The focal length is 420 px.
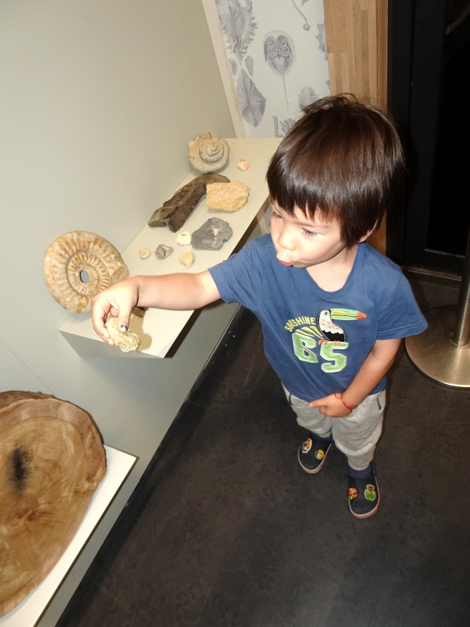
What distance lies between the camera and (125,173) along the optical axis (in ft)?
4.13

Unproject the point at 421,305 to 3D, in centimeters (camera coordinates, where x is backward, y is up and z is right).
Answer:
(-186, 3, 82)

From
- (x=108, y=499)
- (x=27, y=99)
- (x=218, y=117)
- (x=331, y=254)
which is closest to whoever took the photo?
(x=331, y=254)

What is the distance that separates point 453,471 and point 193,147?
4.59 ft

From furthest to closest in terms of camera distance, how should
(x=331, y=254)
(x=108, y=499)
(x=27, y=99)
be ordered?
(x=108, y=499), (x=27, y=99), (x=331, y=254)

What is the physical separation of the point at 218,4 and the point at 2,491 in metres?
1.59

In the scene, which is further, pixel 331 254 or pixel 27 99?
pixel 27 99

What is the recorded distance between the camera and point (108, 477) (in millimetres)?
1177

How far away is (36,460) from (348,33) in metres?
1.46

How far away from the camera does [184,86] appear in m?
1.43

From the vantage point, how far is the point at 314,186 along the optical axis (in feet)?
2.19

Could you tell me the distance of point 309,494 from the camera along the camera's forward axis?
58.6 inches

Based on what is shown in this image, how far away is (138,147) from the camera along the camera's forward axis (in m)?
1.29

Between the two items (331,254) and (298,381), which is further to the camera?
(298,381)

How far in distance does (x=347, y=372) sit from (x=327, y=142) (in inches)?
21.6

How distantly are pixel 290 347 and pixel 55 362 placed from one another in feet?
2.12

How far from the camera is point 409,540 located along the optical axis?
133 cm

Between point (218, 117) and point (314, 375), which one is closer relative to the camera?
point (314, 375)

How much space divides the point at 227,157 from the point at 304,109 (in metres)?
0.75

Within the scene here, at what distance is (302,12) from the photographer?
1354 mm

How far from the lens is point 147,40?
4.07 ft

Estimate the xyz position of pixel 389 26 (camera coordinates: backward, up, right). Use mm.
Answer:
(-1312, 886, 478)

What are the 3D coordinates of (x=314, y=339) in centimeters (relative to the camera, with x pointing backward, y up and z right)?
(-95, -6, 18)
